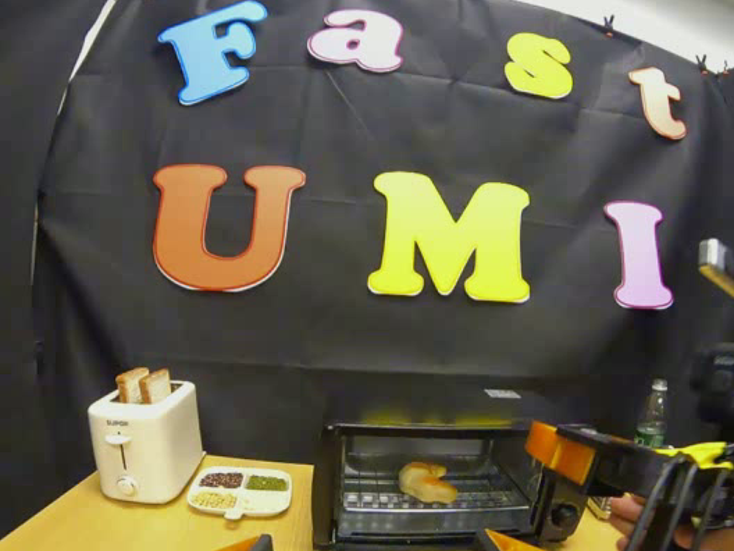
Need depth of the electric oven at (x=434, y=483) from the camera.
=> Close to 453 mm.
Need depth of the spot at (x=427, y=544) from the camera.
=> Close to 407 mm.
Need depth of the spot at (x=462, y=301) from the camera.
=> Close to 852 mm.
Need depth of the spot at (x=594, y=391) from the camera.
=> Close to 811 mm.
